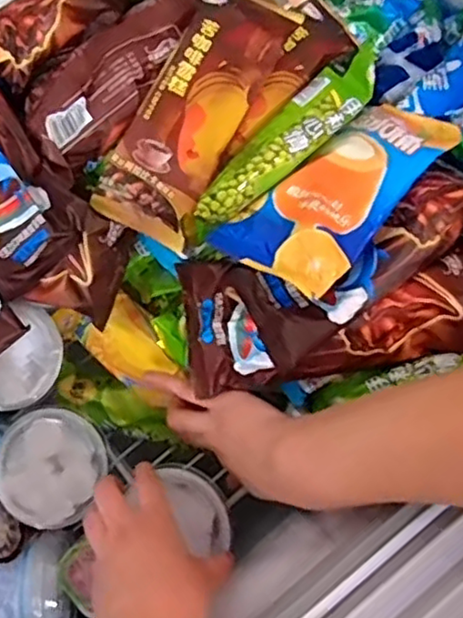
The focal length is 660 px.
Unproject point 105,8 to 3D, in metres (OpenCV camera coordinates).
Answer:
(-0.094, -0.224, 0.463)

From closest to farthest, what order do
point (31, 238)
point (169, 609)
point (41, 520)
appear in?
point (169, 609) → point (31, 238) → point (41, 520)

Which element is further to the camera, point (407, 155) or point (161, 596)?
point (407, 155)

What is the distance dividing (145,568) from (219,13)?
15.03 inches

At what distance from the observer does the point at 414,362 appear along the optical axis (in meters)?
0.492

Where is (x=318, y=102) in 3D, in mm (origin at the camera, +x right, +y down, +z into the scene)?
(64, -152, 475)

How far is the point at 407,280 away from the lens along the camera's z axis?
473mm

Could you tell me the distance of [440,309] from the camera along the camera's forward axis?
47.1cm

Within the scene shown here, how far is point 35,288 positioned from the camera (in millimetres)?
476

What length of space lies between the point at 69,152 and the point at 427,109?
0.282 m

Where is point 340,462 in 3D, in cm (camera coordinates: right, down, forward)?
(6.4, 8.9, 40.9)

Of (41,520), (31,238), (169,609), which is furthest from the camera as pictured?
(41,520)

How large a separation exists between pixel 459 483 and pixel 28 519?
31.5 cm

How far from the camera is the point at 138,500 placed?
462mm

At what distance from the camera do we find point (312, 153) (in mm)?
469

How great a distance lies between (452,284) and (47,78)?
1.097ft

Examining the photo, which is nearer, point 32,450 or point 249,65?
point 249,65

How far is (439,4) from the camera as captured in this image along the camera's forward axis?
561 mm

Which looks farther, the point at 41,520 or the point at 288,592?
the point at 41,520

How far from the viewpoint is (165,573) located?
1.297 feet

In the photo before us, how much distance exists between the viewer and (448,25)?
553mm

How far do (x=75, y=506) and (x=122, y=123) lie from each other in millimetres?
292

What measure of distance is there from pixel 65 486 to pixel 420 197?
34.3 centimetres
